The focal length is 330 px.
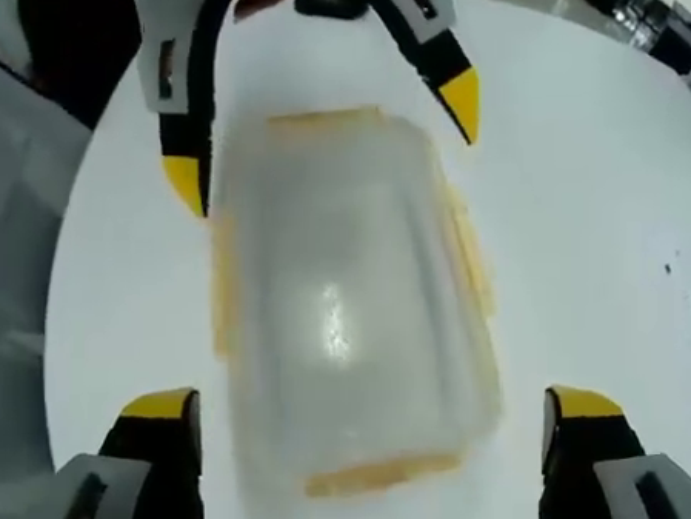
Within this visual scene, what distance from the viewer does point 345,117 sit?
25.8 cm

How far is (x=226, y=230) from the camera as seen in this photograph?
0.720 feet

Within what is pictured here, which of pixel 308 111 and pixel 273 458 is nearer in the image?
pixel 273 458

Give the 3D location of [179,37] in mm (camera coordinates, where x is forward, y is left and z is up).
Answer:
(95, 69, 86)

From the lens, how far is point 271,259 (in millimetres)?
212

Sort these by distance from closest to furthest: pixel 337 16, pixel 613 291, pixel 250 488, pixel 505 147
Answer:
pixel 250 488 → pixel 613 291 → pixel 505 147 → pixel 337 16

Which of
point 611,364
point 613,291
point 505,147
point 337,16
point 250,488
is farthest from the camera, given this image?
point 337,16

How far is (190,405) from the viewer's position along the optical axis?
87 mm

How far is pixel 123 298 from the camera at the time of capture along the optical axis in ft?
0.657

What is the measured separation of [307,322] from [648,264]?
0.316m

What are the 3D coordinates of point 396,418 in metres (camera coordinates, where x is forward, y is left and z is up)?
(0.177, -0.029, -0.095)

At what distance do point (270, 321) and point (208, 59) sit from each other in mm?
151

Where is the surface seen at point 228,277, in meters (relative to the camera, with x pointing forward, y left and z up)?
(0.207, 0.078, -0.013)

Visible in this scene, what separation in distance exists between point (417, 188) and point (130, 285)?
22.8cm

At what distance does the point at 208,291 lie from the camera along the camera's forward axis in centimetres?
20.4

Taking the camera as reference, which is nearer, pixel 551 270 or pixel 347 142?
pixel 551 270

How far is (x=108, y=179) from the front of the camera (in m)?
0.238

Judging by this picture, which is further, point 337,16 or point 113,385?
point 337,16

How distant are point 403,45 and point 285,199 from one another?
0.141 meters

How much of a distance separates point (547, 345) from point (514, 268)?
62 millimetres

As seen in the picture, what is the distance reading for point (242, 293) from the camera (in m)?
0.204

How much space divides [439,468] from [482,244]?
156 millimetres

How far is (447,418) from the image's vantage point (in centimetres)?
17.6
